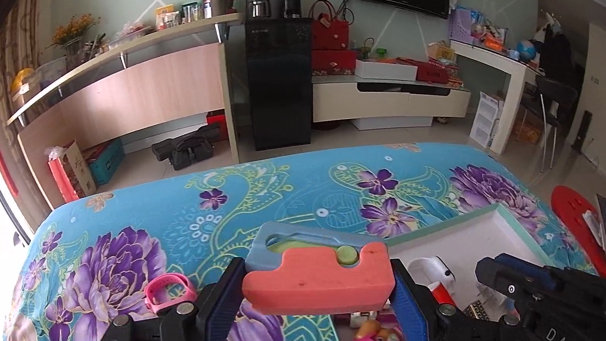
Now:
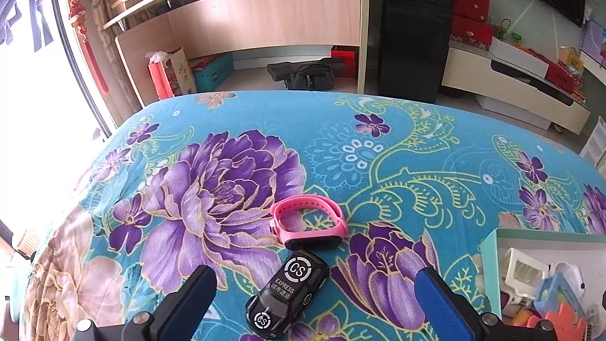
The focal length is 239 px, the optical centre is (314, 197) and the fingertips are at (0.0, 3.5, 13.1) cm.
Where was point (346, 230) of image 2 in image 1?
[195, 294]
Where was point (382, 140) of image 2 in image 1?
[221, 210]
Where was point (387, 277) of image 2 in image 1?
[236, 323]
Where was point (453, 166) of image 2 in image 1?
[285, 213]
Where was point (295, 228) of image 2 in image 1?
[163, 301]
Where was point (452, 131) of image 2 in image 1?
[286, 180]
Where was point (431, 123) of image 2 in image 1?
[265, 180]
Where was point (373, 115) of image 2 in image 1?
[214, 190]
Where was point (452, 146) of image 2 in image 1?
[284, 195]
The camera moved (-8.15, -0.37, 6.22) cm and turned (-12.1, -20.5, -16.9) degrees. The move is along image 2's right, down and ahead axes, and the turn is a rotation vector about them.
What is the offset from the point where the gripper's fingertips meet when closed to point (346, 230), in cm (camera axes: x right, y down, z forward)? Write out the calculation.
Same point in image 1: (195, 294)
Lens distortion: too large to triangulate
Depth ≈ 18.9 cm
Right of the camera = (x − centre x) × depth / focal length = (346 − 314) × 18.9 / 239 = 2.5 cm
Down from the camera = (y − centre y) × depth / focal length = (230 − 197) × 18.9 / 239 = 2.6 cm
Offset = (right, down, depth) − fingertips = (2.5, 2.6, 18.9) − (0.0, 3.5, 13.1) = (2.5, -0.9, 5.8) cm
Between the fingers? no
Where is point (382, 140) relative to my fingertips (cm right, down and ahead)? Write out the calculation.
Same point in image 1: (221, 210)
Lens distortion: too large to triangulate
Depth ≈ 26.1 cm
Right of the camera ≈ 7.9 cm
Down from the camera ≈ -6.5 cm
Offset = (right, down, depth) − fingertips = (7.9, -6.5, 26.1) − (0.0, 3.5, 13.1) = (7.9, -10.0, 13.0) cm
Between the fingers? no
